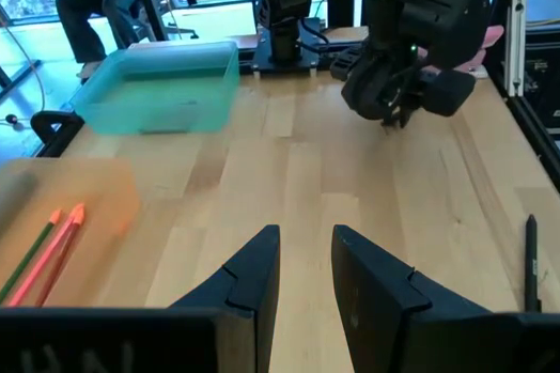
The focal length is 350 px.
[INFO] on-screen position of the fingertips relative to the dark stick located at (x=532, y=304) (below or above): above
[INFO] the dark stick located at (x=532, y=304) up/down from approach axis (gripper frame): down: 160 mm
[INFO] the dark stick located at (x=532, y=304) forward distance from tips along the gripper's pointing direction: 168 mm
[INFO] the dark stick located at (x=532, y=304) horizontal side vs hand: right
